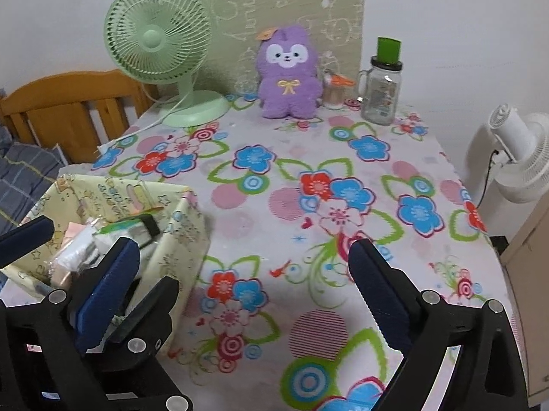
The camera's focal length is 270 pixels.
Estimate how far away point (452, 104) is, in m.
0.57
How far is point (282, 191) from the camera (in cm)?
38.6
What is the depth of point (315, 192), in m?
0.38
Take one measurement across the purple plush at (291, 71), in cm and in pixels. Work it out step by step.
Physical size ≈ 12.4 cm
Edges: (259, 73), (316, 71)
Apparent size = √((316 - 259)² + (73 - 71)²) = 57 px
